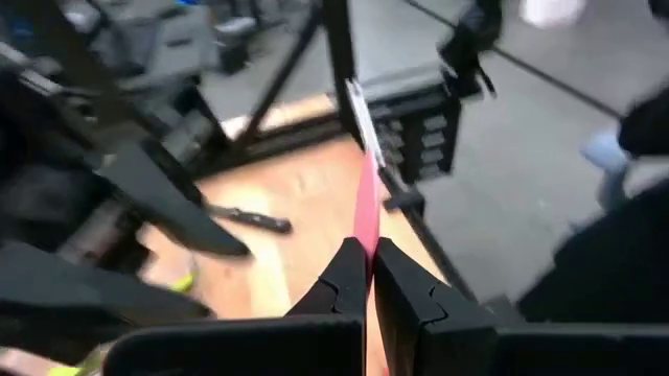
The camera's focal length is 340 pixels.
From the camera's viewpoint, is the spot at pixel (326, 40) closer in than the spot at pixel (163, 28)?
Yes
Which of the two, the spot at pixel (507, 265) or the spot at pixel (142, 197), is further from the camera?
The spot at pixel (507, 265)
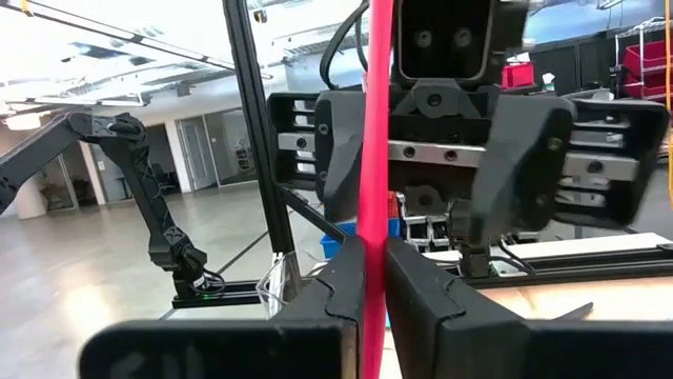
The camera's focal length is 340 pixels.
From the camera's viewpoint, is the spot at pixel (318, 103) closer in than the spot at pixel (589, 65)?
Yes
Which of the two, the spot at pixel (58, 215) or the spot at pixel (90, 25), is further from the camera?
The spot at pixel (58, 215)
